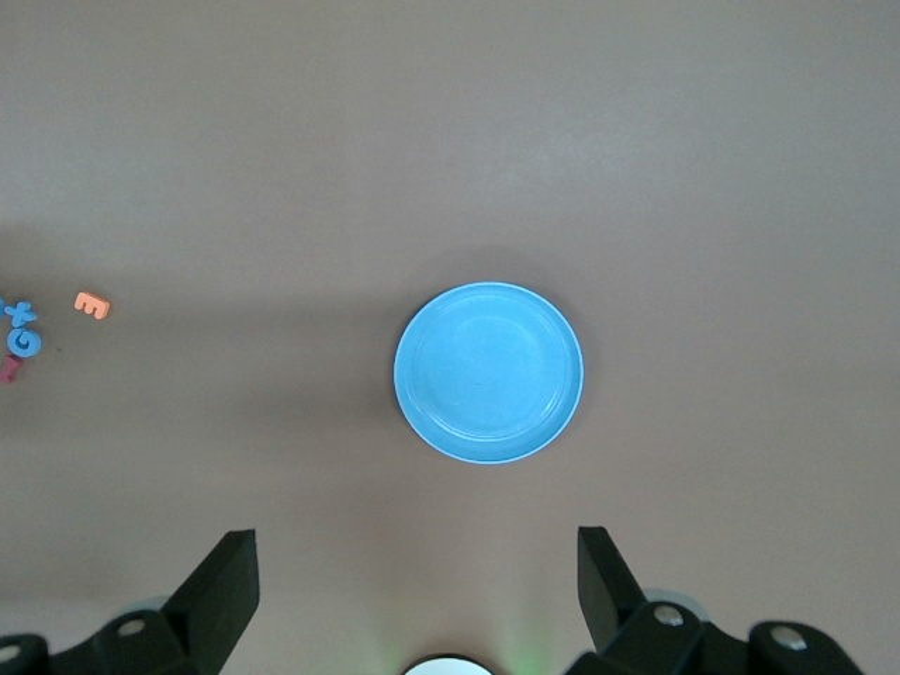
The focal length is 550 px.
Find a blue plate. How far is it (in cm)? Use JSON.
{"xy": [488, 371], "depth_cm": 58.5}
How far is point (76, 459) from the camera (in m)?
0.63
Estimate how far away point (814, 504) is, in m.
0.61
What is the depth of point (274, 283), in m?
0.58
